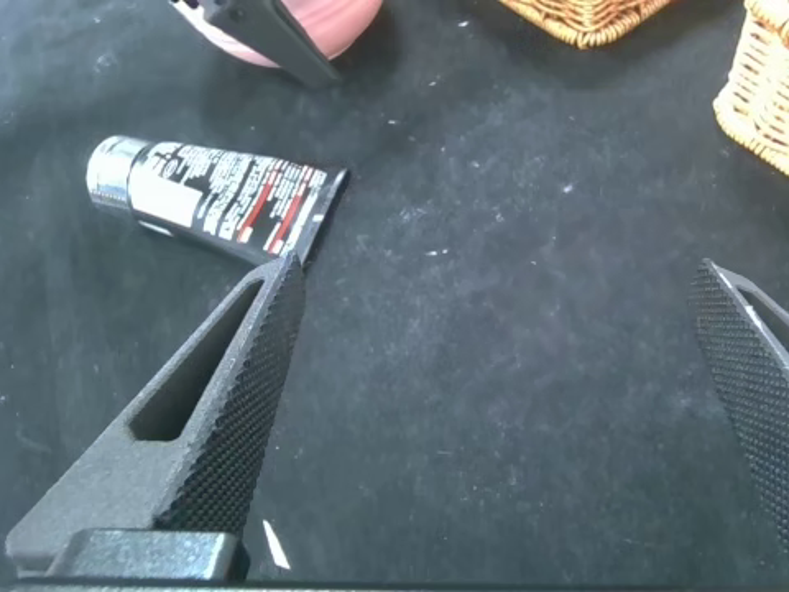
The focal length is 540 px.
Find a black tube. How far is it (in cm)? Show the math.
Location: (214, 189)
Edges: (85, 175), (319, 221)
Size in pixels = sqrt((319 - 85)**2 + (221 - 175)**2) = 238 px
Physical size ~ 12.8 cm
Depth = focal length * physical size / size in pixels = 540 * 12.8 / 238 = 29.0 cm
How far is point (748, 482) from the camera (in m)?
0.190
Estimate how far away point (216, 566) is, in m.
0.065
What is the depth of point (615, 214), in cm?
25.6
